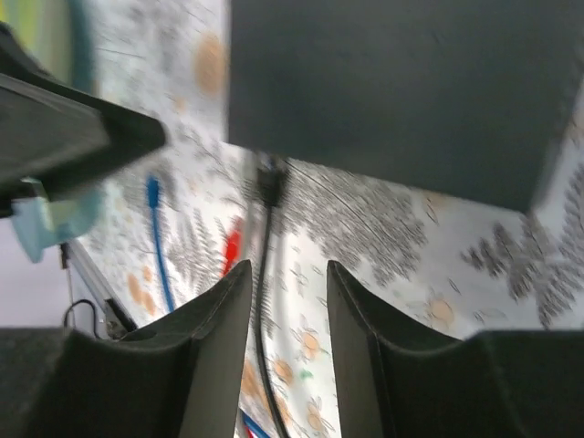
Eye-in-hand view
[INFO] the spot at pixel (259, 98) vs the spot at pixel (409, 15) depth delta: 0.057 m.
[INFO] the spot at pixel (263, 161) depth: 0.224 m.
[INFO] the spot at pixel (293, 109) camera distance: 0.169 m.
[INFO] distance camera to the spot at pixel (230, 65): 0.192 m.
